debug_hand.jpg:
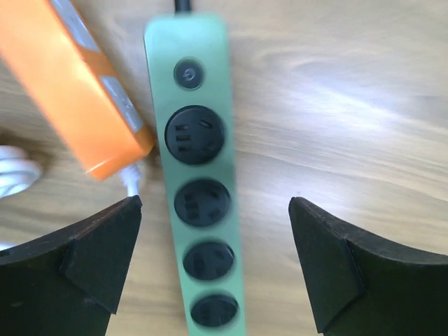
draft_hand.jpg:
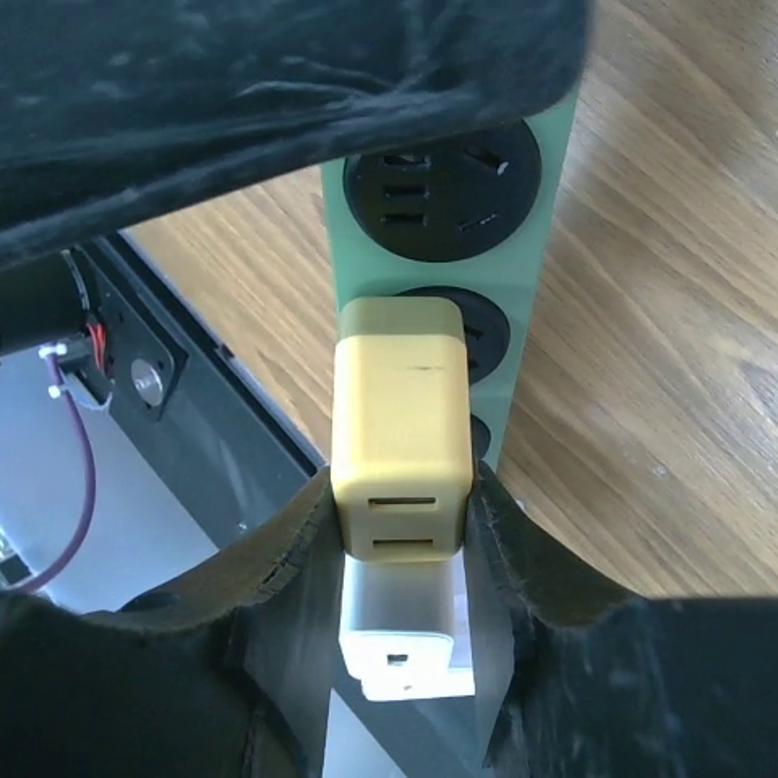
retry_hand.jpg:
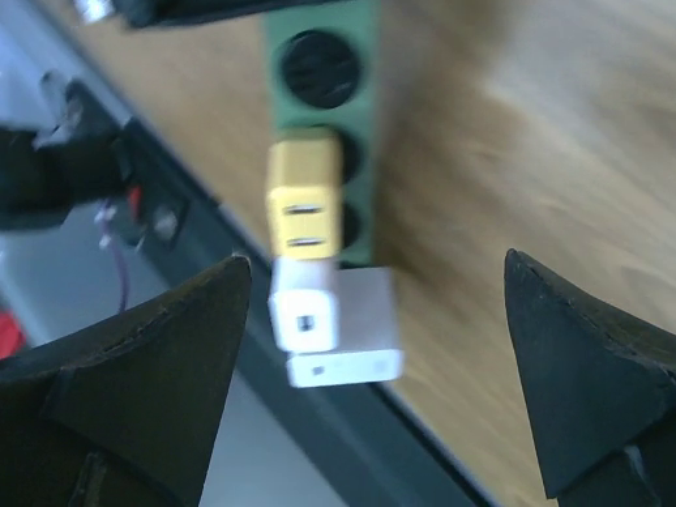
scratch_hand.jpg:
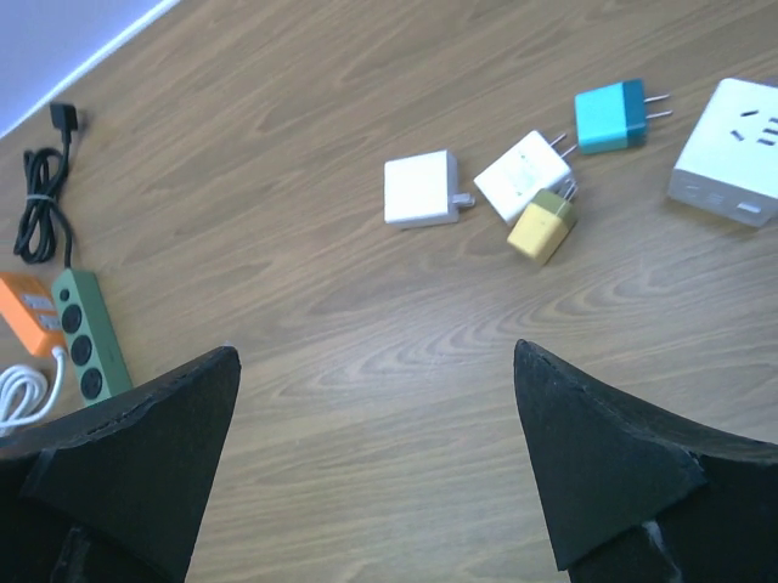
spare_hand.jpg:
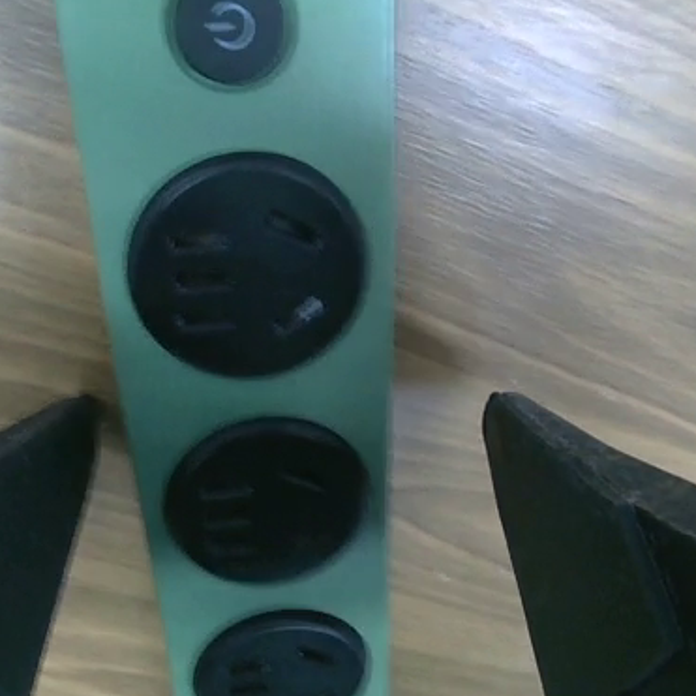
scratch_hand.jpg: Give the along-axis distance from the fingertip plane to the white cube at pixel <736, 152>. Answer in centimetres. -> About 15.5 cm.
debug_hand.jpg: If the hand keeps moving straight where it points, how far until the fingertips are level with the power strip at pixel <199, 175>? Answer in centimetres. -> About 3.2 cm.
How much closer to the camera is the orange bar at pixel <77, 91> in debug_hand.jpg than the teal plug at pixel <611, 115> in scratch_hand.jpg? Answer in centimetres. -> 19.0 cm.
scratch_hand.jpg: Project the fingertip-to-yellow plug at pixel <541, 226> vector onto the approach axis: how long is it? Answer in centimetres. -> About 16.7 cm.
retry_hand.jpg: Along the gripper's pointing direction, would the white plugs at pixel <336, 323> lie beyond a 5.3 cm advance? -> No.
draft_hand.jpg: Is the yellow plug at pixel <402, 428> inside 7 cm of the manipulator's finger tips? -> Yes.
